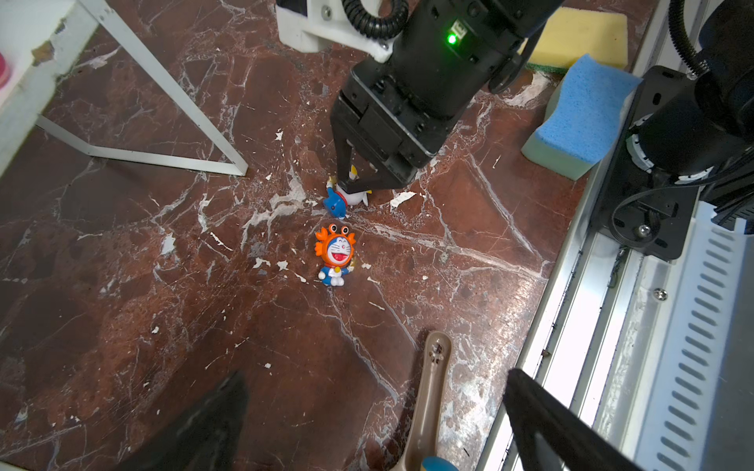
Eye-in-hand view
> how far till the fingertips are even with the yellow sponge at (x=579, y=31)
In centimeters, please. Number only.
29.0
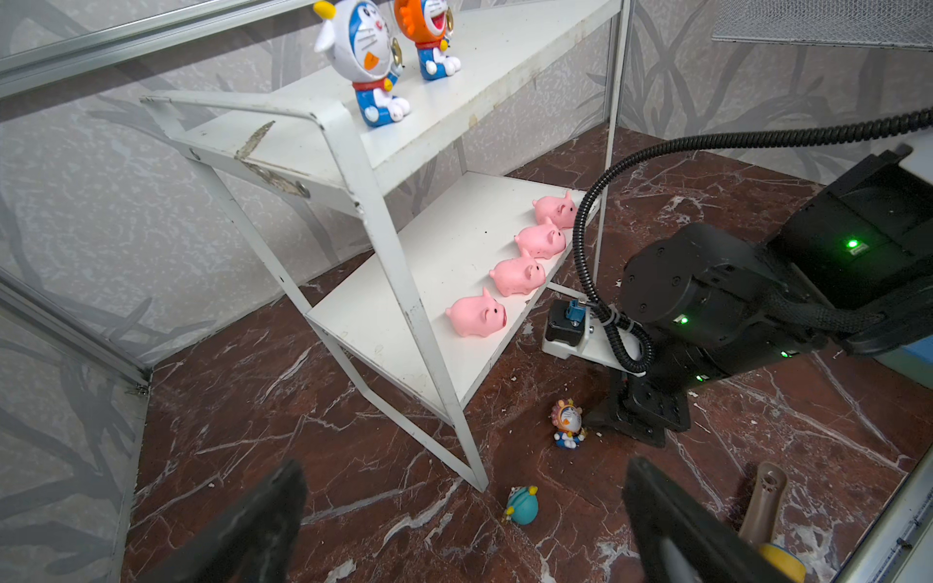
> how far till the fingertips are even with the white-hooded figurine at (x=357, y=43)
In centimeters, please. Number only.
9.7
